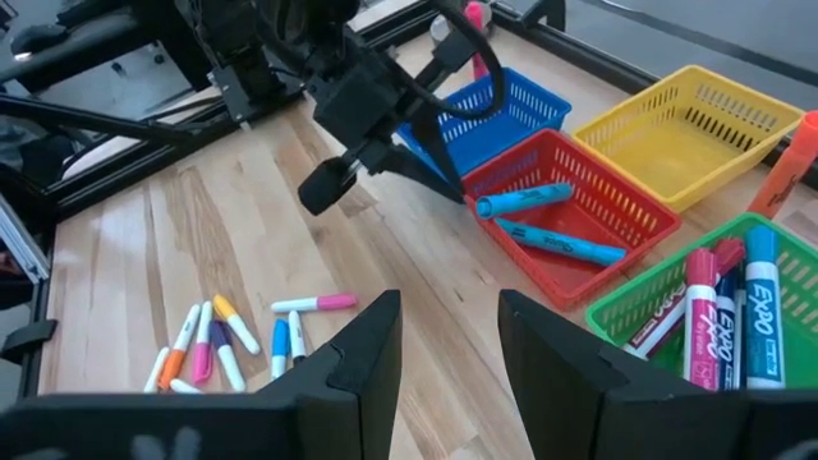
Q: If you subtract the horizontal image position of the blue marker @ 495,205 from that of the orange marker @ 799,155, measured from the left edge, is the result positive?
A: Yes.
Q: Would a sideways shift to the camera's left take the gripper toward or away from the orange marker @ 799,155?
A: Away from.
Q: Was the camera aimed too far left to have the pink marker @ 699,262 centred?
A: Yes.
